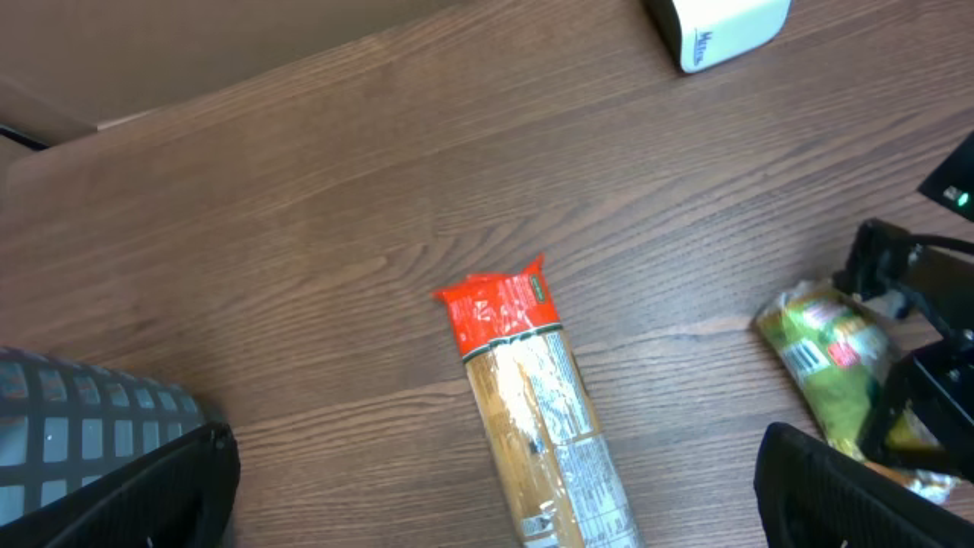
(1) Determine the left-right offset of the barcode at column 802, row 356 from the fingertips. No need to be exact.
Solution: Right by 21 cm
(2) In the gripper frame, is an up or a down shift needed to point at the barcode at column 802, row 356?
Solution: Down
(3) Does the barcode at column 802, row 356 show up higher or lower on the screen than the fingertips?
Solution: Higher
